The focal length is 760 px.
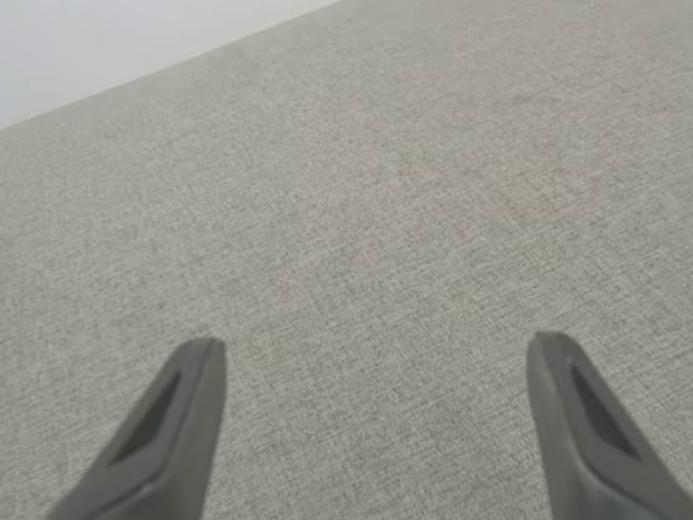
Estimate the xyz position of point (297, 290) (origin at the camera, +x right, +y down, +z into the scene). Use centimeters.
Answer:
(-1.5, 1.0, 24.5)

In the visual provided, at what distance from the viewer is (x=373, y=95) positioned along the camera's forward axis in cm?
34.5

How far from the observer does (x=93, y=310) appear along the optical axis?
26.1 centimetres

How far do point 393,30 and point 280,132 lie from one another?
115 millimetres

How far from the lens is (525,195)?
0.257 m

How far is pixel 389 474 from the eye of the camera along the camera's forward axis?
0.186 meters

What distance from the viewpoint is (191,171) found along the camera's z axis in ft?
1.070

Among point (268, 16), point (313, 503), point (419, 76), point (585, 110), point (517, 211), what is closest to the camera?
point (313, 503)

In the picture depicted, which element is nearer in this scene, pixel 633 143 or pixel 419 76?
pixel 633 143

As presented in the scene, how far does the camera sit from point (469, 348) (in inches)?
8.28

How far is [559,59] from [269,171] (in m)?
0.136

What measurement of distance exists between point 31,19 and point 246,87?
289 mm

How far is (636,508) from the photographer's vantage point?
7.4cm

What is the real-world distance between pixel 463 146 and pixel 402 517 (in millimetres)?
158

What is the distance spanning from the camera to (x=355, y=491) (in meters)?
0.184

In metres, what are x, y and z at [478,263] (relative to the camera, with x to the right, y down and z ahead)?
(0.042, 0.001, 0.236)

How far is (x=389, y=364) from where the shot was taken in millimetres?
212

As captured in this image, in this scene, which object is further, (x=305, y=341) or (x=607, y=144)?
(x=607, y=144)

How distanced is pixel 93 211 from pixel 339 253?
118 millimetres

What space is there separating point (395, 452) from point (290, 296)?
7.2 centimetres

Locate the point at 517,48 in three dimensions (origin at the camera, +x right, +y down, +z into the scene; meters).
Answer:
(0.079, -0.097, 0.355)

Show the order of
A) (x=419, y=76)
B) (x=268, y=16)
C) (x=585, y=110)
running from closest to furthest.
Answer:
(x=585, y=110) → (x=419, y=76) → (x=268, y=16)

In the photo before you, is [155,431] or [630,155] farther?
[630,155]
